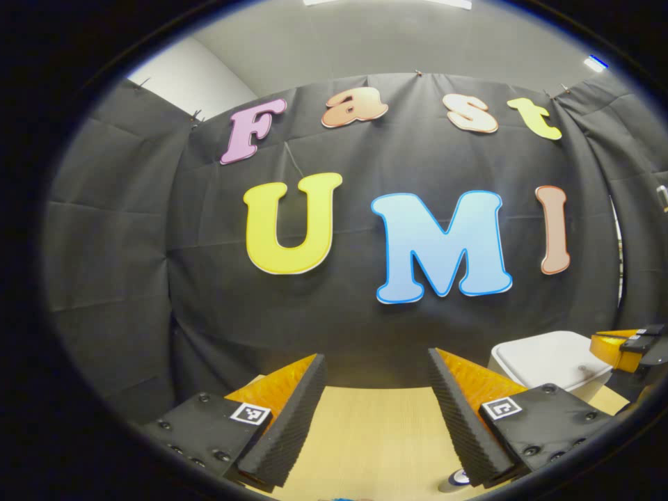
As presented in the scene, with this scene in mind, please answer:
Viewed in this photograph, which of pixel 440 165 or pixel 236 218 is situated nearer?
pixel 440 165

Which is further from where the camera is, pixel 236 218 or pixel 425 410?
pixel 236 218

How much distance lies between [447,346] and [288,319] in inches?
19.00

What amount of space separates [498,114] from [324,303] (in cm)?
91.6

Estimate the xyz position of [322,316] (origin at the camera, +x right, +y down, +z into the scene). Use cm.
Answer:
(-3.8, 21.3, 61.7)

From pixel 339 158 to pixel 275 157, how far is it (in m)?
0.238

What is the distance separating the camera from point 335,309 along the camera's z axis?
609 mm

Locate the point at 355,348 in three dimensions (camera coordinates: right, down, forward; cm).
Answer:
(5.5, 32.2, 59.0)

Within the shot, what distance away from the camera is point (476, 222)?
515mm

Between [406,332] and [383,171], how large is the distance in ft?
1.748

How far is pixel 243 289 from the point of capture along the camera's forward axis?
0.684m

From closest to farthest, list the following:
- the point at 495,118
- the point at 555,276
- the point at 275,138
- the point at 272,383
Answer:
the point at 272,383 → the point at 555,276 → the point at 495,118 → the point at 275,138

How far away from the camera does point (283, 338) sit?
2.109 feet

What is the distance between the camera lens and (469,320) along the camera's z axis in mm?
508

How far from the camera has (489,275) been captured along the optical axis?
0.489 m

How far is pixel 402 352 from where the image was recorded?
1.828 feet

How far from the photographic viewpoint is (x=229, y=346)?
701 mm

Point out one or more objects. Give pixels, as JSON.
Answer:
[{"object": "pop can", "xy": [456, 476]}, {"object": "bin", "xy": [546, 359]}]
